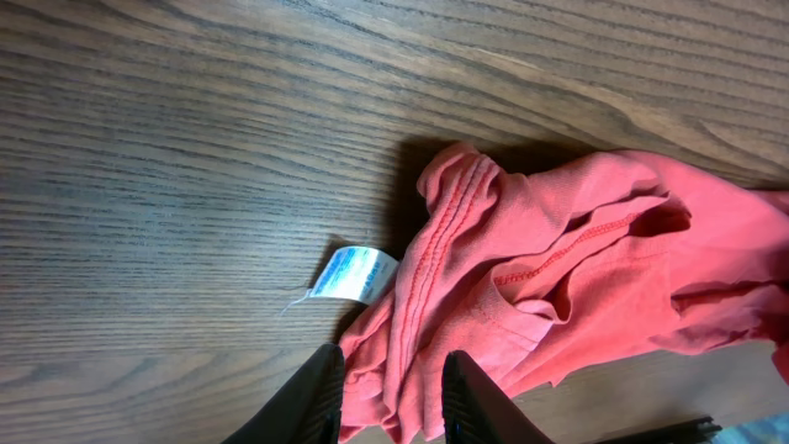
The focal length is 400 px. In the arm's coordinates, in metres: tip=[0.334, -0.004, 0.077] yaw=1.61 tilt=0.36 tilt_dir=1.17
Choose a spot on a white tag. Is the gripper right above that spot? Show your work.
White tag: pixel (358, 275)
Spot straight below the gripper: (325, 188)
Error right in the picture ≈ 0.011 m
Error up in the picture ≈ -0.048 m
Picture right, in the arm's axes = (cos(yaw), sin(yaw)) = (cos(1.61), sin(1.61)) = (-0.039, 0.999)
Picture up, in the arm's axes = (-sin(yaw), cos(yaw)) = (-0.999, -0.039)
Move = error right · picture right + error up · picture up = 0.011 · (-0.039, 0.999) + (-0.048) · (-0.999, -0.039) = (0.048, 0.013) m
Target = tip + move = (0.334, -0.004) + (0.048, 0.013) = (0.382, 0.009) m
Distance to move = √(0.048² + 0.013²) = 0.050 m
Lined up (within 0.02 m)? 0.050 ≥ 0.02, so no
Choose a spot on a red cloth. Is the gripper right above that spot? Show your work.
Red cloth: pixel (598, 260)
Spot straight below the gripper: (325, 188)
Error right in the picture ≈ 0.132 m
Error up in the picture ≈ -0.050 m
Picture right, in the arm's axes = (cos(yaw), sin(yaw)) = (cos(1.61), sin(1.61)) = (-0.039, 0.999)
Picture up, in the arm's axes = (-sin(yaw), cos(yaw)) = (-0.999, -0.039)
Move = error right · picture right + error up · picture up = 0.132 · (-0.039, 0.999) + (-0.050) · (-0.999, -0.039) = (0.045, 0.134) m
Target = tip + move = (0.334, -0.004) + (0.045, 0.134) = (0.379, 0.130) m
Distance to move = √(0.045² + 0.134²) = 0.141 m
Lined up (within 0.02 m)? 0.141 ≥ 0.02, so no
